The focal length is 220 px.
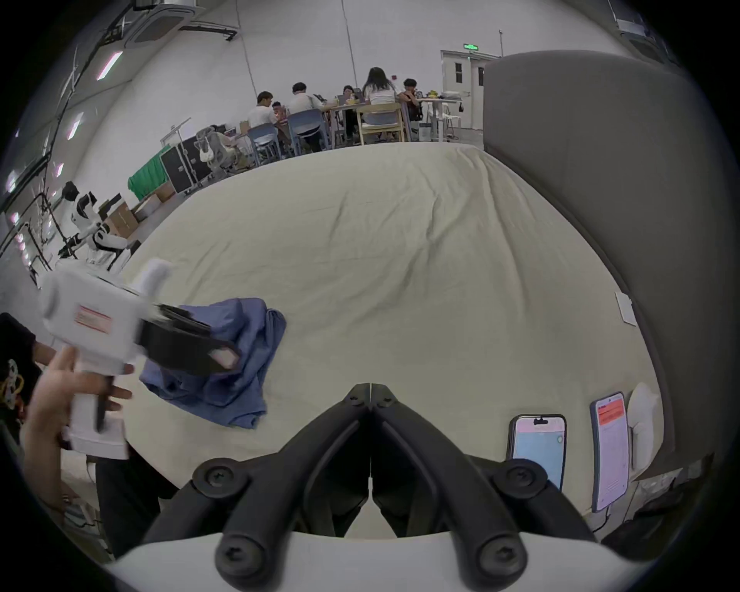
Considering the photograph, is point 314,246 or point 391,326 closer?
point 391,326

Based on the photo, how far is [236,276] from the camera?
16.33 inches

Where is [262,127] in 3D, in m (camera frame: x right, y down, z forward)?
(-1.589, -2.502, 2.366)

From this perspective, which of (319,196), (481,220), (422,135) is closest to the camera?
(481,220)

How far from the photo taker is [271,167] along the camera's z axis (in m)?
1.064

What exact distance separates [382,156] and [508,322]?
2.884 ft

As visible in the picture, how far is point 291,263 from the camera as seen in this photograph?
41.4cm

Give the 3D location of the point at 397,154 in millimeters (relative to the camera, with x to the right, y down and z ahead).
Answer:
(122, -636, 847)

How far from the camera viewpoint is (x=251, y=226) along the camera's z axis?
55.9 centimetres

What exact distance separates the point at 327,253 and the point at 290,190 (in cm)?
44.8

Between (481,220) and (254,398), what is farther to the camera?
(481,220)

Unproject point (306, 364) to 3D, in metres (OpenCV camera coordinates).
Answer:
(-0.084, 0.090, 0.273)

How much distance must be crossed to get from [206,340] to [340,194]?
552 mm

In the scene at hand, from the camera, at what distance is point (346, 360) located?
272mm

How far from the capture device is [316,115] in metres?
2.186

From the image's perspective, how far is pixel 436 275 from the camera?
34.5 cm

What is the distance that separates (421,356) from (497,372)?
0.101 meters

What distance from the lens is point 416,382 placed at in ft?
0.795

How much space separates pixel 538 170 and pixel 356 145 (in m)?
3.560

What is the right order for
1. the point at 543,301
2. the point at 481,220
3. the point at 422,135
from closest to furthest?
the point at 543,301
the point at 481,220
the point at 422,135

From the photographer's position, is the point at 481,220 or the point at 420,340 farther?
the point at 481,220

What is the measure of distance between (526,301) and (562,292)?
0.303 feet

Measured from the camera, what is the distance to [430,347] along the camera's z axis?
0.882ft
